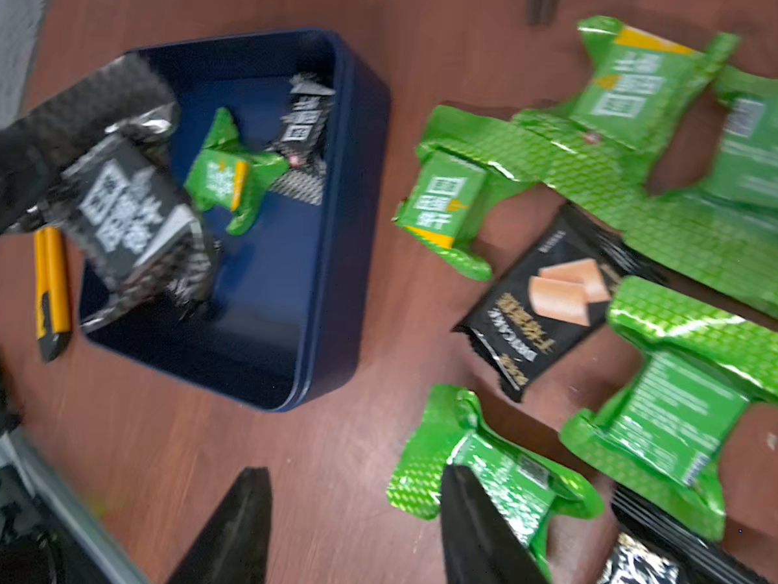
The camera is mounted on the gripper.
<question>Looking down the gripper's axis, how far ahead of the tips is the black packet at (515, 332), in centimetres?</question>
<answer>Approx. 10.4 cm.</answer>
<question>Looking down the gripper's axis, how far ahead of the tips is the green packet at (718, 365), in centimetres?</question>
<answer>Approx. 7.5 cm.</answer>
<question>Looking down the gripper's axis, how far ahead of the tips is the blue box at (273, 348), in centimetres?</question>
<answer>Approx. 16.2 cm.</answer>
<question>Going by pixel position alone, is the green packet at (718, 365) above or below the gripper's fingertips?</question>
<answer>Above.</answer>
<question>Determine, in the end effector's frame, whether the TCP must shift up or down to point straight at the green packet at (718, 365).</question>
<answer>Down.</answer>
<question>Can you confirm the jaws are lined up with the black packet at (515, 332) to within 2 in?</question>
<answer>No.</answer>
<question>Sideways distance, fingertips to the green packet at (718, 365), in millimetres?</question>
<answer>Right 141 mm.</answer>
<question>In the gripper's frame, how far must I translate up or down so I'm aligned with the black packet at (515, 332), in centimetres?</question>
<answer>Down 3.5 cm.</answer>
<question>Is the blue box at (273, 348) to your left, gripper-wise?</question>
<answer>Yes.</answer>
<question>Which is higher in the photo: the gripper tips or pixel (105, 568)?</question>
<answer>The gripper tips.</answer>
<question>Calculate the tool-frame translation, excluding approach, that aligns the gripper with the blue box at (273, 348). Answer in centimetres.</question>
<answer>Left 6.0 cm, down 9.1 cm.</answer>
